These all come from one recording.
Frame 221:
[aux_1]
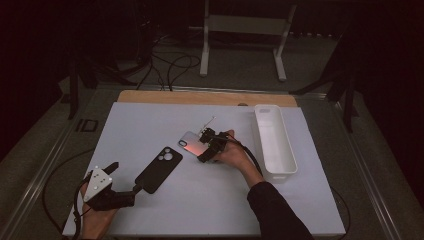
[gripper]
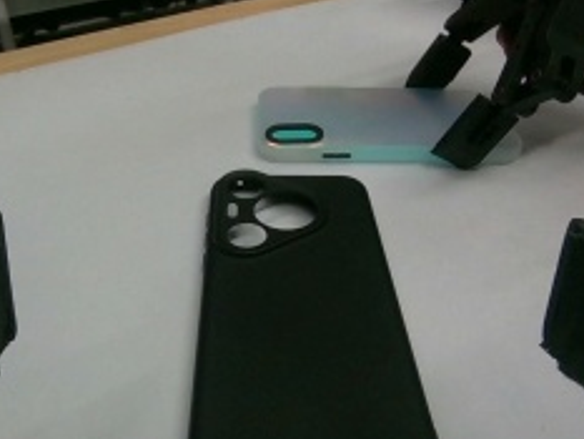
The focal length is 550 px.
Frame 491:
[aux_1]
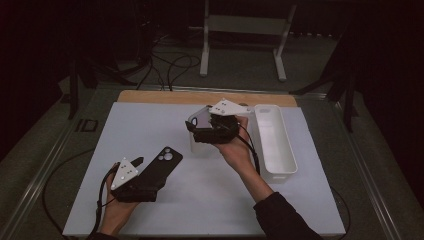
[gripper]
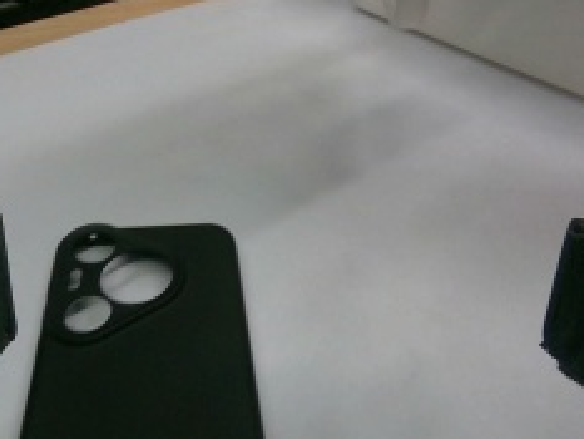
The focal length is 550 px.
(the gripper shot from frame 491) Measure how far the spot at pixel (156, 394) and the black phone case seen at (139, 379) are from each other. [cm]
0.9 centimetres
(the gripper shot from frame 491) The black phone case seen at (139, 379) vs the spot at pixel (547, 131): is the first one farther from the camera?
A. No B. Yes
A
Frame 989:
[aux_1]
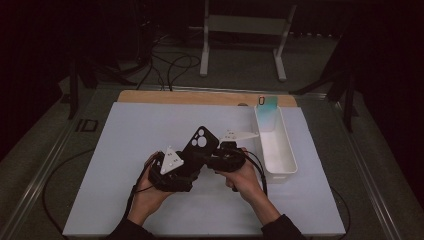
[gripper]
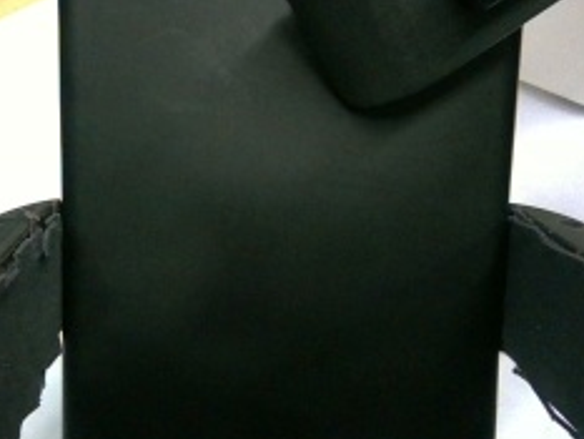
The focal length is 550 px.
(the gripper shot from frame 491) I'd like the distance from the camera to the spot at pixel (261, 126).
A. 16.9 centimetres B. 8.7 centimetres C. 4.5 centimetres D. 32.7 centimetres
D
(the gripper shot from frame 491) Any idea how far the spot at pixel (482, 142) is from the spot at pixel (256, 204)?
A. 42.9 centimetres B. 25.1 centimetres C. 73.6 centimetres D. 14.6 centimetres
D
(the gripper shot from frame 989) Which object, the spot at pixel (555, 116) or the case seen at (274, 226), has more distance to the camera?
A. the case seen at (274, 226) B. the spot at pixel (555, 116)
B
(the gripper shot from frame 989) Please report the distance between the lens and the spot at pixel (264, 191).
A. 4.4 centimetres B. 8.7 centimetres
B
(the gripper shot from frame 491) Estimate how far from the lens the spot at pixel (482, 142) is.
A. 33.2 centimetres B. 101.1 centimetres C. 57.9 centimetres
A
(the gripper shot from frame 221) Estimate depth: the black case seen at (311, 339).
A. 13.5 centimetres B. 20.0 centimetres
B
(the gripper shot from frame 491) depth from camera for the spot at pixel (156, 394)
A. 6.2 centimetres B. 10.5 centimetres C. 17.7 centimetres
C
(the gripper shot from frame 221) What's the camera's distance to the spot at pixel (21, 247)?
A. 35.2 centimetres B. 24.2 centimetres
B
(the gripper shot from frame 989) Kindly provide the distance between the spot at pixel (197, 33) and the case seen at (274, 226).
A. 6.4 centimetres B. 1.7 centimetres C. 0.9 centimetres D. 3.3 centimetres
D
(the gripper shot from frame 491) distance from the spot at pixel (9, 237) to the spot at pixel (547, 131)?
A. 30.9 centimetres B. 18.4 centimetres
A
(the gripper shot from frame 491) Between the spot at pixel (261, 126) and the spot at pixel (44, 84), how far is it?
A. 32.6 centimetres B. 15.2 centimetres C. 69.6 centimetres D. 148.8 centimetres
B
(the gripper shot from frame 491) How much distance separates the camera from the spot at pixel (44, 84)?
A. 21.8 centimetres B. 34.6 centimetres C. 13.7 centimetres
B
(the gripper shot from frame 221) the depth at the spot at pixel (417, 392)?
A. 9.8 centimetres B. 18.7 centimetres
B
